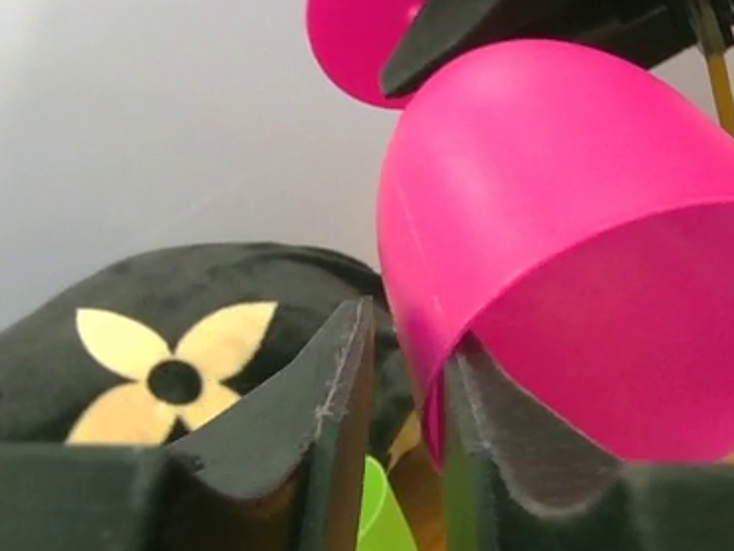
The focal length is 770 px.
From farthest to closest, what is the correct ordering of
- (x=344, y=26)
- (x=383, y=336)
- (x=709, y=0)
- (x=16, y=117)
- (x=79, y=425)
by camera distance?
(x=16, y=117) > (x=383, y=336) > (x=79, y=425) > (x=344, y=26) > (x=709, y=0)

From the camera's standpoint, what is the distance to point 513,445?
83mm

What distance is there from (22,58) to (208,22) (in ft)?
0.598

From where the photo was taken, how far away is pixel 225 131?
0.811 m

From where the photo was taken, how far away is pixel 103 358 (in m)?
0.496

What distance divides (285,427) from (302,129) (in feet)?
2.594

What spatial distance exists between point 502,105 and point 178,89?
681 mm

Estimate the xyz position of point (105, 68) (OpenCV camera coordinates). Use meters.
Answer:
(-0.251, -0.200, 0.741)

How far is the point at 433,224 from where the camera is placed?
0.470 feet

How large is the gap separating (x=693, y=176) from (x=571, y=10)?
0.105 metres

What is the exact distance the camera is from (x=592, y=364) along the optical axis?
0.499 ft

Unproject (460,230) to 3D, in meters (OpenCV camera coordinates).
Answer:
(0.017, -0.008, 0.135)

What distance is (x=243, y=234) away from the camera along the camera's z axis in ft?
2.739

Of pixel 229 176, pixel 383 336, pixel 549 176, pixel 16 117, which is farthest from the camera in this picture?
pixel 229 176

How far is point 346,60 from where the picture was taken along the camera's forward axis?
0.253 m

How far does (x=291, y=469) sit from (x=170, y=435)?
0.417 m

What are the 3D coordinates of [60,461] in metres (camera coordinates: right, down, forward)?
(-0.014, 0.008, 0.035)

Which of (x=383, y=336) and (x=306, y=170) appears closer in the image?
(x=383, y=336)

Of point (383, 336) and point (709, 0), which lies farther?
point (383, 336)

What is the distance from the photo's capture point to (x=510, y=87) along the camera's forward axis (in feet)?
0.513

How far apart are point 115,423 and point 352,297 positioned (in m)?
0.174

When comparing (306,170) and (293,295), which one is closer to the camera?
(293,295)

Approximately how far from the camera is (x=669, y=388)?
0.507 ft
